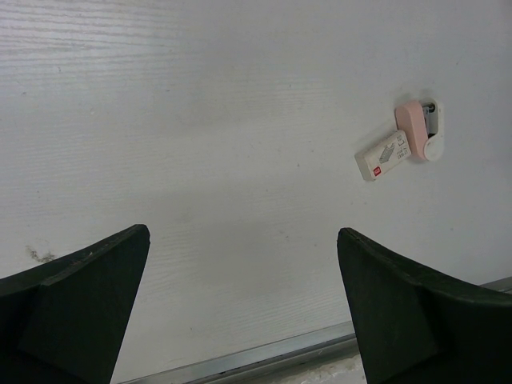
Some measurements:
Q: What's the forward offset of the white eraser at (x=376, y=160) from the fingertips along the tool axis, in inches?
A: ~6 inches
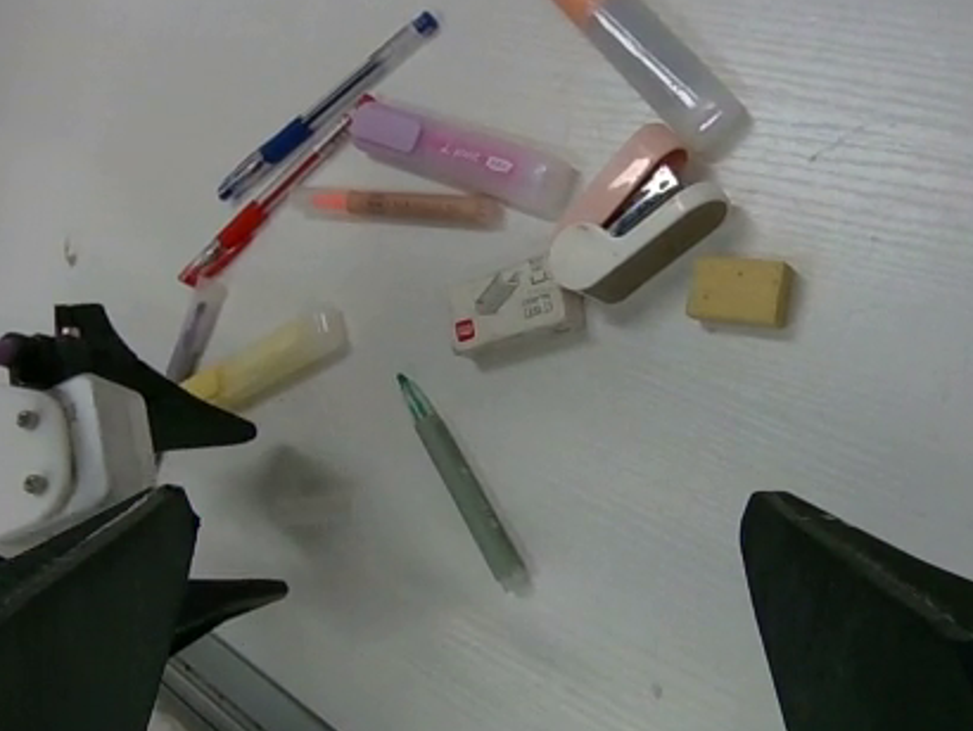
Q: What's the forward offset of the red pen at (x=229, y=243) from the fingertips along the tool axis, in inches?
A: ~11 inches
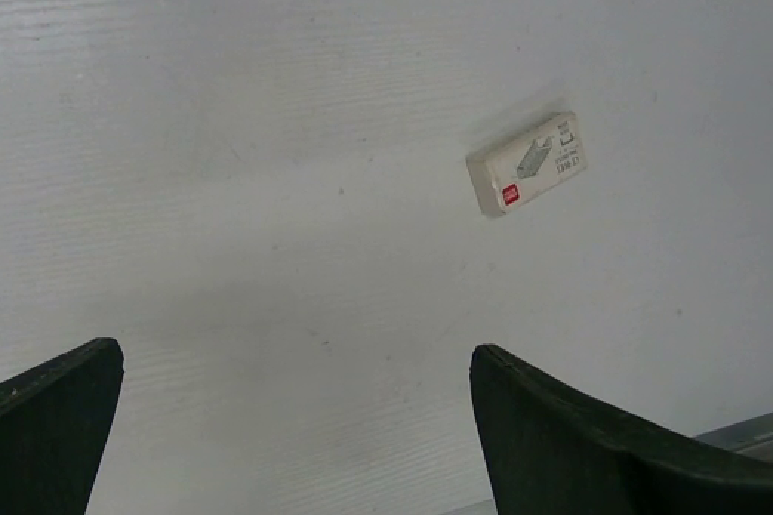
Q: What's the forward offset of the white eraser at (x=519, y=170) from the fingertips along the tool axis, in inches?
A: ~5 inches
